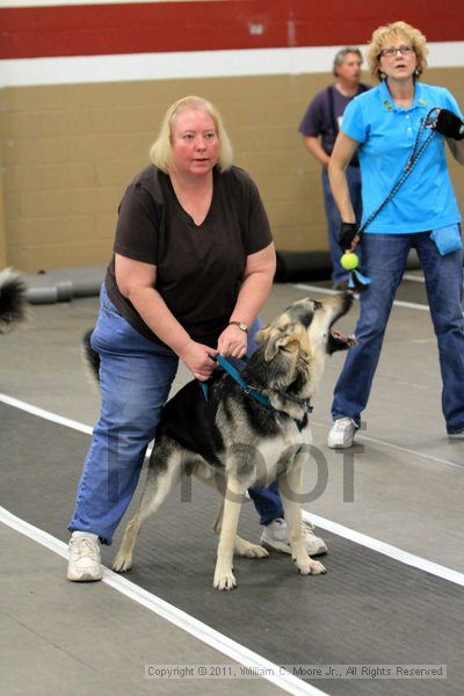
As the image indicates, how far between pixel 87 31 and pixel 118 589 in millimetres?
11756

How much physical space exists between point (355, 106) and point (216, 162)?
3011 mm

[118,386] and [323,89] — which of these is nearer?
[118,386]

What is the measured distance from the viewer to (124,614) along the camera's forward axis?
7.75m

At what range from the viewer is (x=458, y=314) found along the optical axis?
11129 mm

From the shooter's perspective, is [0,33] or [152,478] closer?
[152,478]

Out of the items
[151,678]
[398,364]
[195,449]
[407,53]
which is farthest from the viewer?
[398,364]

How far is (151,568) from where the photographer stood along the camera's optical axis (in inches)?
336

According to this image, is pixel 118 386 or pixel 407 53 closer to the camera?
pixel 118 386

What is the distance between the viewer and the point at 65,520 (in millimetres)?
9519

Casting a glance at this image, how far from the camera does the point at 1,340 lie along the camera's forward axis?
53.4 ft

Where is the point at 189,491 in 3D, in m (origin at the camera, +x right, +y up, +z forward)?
(-0.20, -0.67, 10.11)

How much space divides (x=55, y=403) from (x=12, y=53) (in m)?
6.63

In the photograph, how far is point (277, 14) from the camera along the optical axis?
66.6ft

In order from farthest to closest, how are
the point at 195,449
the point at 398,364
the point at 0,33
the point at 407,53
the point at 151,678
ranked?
the point at 0,33 > the point at 398,364 > the point at 407,53 > the point at 195,449 > the point at 151,678

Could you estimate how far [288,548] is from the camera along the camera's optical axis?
877cm

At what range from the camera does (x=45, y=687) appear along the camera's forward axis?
6721 millimetres

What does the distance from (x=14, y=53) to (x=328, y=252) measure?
11.4 ft

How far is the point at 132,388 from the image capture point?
8199mm

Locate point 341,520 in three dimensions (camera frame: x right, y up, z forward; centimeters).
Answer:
(48, -75, 944)

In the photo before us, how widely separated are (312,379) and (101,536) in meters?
1.09

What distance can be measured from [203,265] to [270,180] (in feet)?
42.2

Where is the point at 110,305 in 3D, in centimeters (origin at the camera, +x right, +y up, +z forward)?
(-46, 16, 833)
